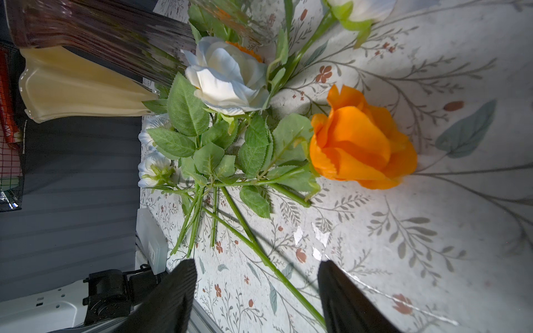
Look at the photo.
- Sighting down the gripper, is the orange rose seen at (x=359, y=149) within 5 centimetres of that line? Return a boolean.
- False
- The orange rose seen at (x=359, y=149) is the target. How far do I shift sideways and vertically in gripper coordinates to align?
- It's 5.7 centimetres to the right and 4.7 centimetres up.
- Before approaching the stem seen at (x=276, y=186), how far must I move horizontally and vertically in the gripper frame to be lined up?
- The in-plane displacement from the gripper axis to the stem seen at (x=276, y=186) amounts to 1.8 centimetres to the right and 2.6 centimetres down.
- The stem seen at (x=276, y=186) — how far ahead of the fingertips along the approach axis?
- Around 11.1 centimetres to go.
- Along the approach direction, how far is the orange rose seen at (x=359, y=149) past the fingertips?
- Approx. 3.6 centimetres.
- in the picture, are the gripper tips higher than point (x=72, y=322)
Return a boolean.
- True.
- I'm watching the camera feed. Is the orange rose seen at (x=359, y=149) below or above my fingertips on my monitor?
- The orange rose seen at (x=359, y=149) appears above the fingertips in the photo.
